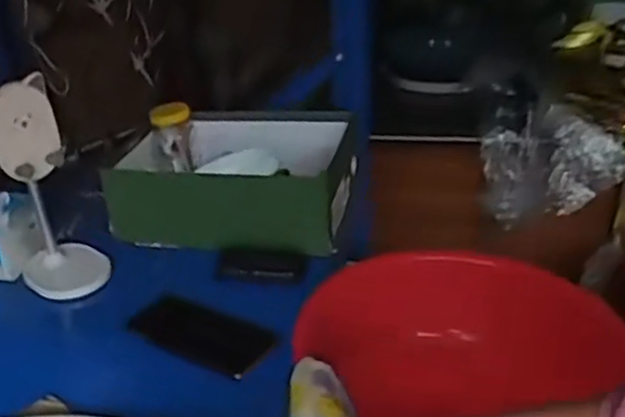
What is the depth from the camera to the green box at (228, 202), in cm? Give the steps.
Edges: (100, 178), (353, 178)
Actual size across the view ≈ 35.0 cm
Apparent size = 353 - 100 = 253 px
Focal length ≈ 710 px
Distance from the camera = focal length · actual size / apparent size = 710 · 35.0 / 253 = 98.2 cm
